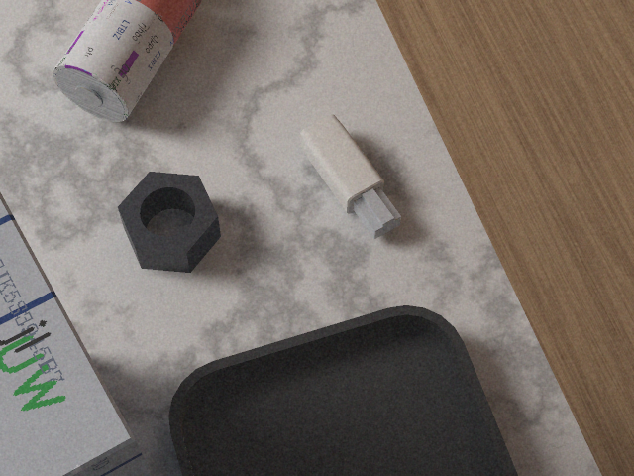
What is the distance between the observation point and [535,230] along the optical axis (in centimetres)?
40.1

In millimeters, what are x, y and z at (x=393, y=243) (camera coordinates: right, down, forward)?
(29, 2, 452)

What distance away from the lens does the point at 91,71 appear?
0.447 m

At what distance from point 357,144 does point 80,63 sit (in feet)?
0.353

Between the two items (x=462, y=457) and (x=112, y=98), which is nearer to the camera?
(x=462, y=457)

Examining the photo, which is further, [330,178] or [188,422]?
[330,178]

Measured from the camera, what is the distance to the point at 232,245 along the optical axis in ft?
1.482

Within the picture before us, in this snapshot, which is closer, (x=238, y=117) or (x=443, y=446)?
(x=443, y=446)

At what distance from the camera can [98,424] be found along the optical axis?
0.251 meters

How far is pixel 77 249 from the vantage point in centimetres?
45.1

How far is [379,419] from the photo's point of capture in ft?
1.373

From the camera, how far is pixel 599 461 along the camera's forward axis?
0.411m

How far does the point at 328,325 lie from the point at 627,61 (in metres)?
0.174

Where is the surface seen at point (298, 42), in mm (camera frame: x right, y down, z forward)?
(-8, -80, 493)

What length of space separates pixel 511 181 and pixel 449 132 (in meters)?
0.058

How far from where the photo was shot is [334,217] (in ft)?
1.500

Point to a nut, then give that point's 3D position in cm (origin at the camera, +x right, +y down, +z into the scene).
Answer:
[159, 199], at (-5.9, -1.4, 45.0)

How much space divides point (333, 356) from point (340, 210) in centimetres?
6.0
